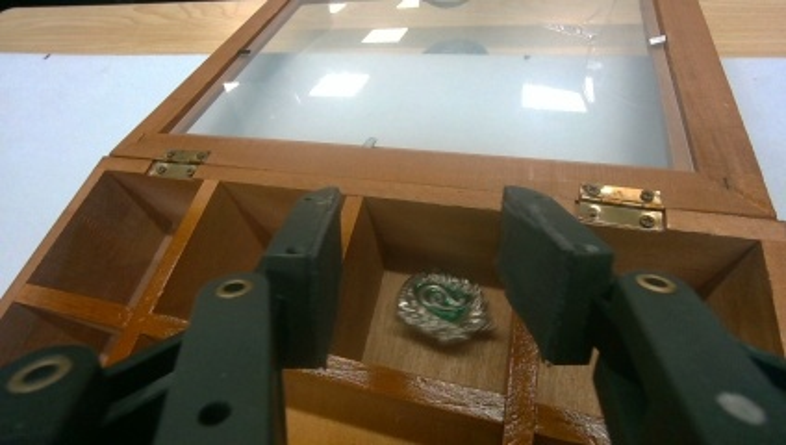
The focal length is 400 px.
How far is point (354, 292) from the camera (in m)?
0.149
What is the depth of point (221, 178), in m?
0.164
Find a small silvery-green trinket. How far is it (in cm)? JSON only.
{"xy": [440, 301], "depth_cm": 16.1}
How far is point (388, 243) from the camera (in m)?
0.169
